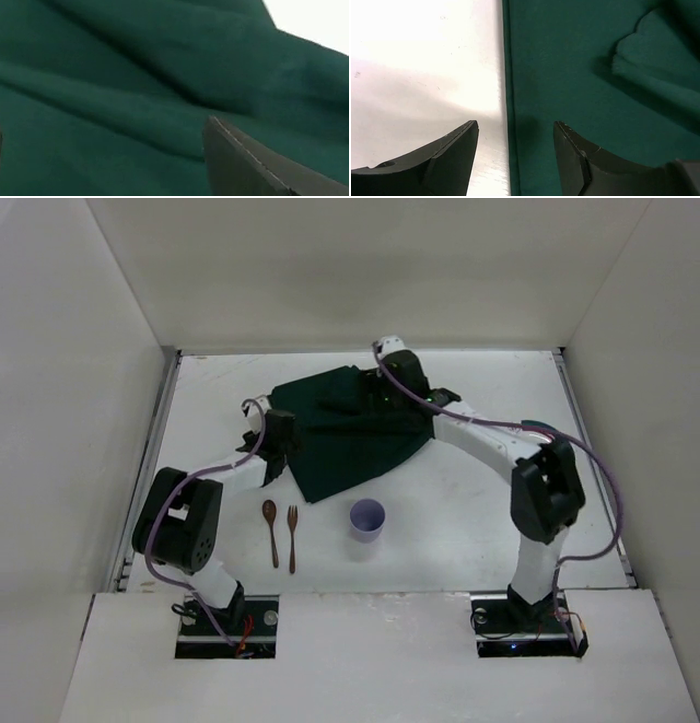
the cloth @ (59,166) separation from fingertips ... 16.1 cm.
